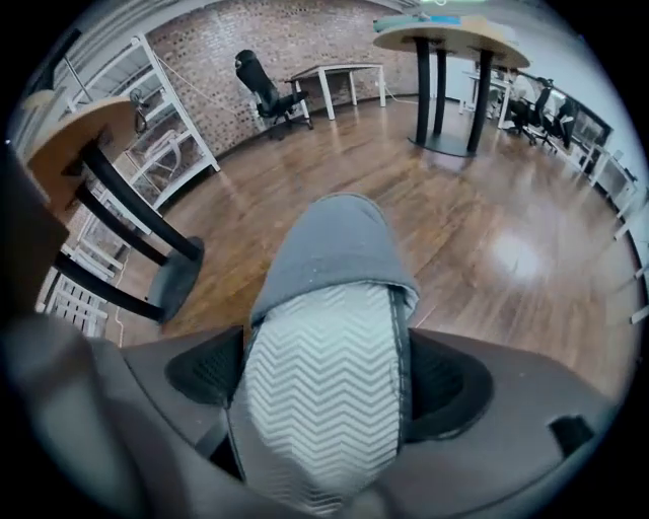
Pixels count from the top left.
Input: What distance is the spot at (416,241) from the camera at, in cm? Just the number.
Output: 49.7
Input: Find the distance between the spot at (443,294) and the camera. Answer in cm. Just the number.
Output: 38.5
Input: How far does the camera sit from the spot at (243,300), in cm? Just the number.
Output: 52.6
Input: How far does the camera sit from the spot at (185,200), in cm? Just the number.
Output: 135.2
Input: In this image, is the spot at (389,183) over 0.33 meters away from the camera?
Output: Yes
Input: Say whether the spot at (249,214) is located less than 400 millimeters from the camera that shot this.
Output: No
